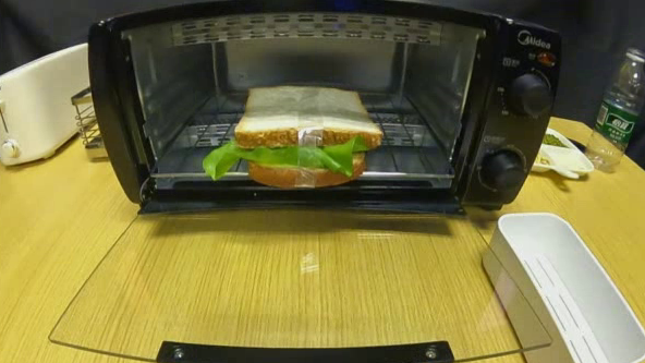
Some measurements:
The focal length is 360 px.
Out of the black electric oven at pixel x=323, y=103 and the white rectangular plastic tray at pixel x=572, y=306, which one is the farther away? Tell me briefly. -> It's the black electric oven.
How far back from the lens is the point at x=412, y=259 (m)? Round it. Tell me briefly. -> Around 0.24m.
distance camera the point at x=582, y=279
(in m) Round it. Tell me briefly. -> Roughly 0.18m.
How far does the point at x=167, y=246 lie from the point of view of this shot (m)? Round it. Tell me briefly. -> That's 0.25m.
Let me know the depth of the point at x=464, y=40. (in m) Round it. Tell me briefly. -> Roughly 0.22m from the viewpoint.
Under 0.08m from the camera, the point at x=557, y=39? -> Nope
